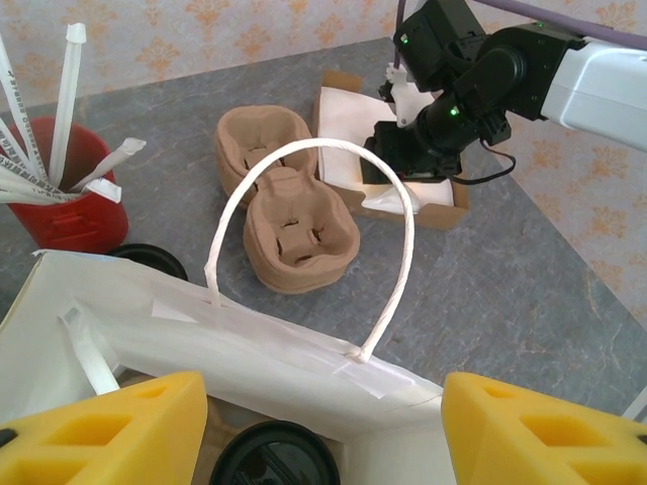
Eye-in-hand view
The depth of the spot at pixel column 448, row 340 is 0.49 meters.
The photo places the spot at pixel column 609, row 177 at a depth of 0.59 meters.
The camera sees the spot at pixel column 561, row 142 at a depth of 0.63 meters.
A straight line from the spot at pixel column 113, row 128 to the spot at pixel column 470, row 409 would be 0.55 meters long.
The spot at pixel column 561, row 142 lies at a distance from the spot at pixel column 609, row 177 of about 0.09 meters.
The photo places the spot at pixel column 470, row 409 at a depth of 0.08 meters.
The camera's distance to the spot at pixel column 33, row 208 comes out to 0.32 meters.
